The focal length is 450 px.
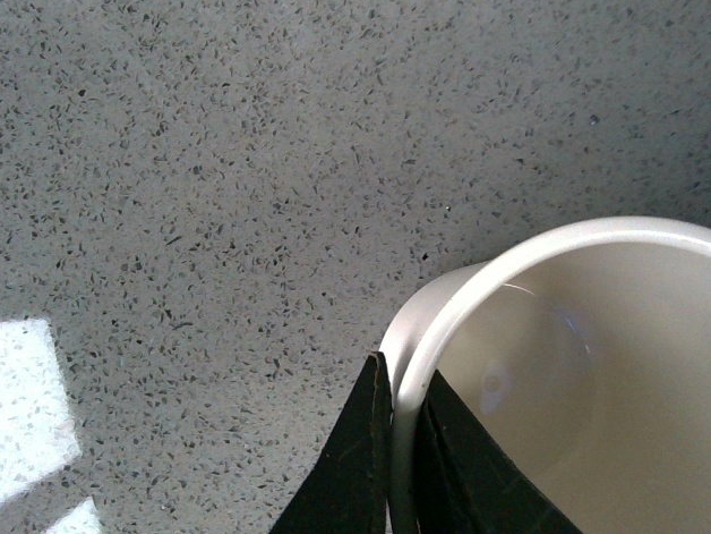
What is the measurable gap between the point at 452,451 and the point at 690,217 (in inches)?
6.26

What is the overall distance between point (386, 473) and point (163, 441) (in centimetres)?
11.6

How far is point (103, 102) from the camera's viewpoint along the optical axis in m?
0.17

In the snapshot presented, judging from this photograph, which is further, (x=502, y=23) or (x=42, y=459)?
(x=502, y=23)

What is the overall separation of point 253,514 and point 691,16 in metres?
0.25

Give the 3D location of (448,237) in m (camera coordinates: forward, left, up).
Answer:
(0.166, -0.034, 0.011)

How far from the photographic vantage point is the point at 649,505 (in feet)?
0.39

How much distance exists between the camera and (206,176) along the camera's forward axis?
165mm

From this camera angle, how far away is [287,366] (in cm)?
16.0

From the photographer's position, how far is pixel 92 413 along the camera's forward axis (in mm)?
156

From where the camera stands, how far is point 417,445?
0.251 ft

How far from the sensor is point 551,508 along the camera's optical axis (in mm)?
61

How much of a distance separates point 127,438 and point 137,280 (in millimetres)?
55

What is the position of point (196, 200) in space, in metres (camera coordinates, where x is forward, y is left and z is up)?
(0.164, 0.058, 0.024)

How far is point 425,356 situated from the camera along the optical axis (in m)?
0.08

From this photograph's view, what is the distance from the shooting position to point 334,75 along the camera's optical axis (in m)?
0.17

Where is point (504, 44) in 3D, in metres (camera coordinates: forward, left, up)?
(0.174, -0.057, 0.085)

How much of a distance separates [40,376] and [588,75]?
0.23m

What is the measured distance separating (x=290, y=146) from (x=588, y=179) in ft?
0.37
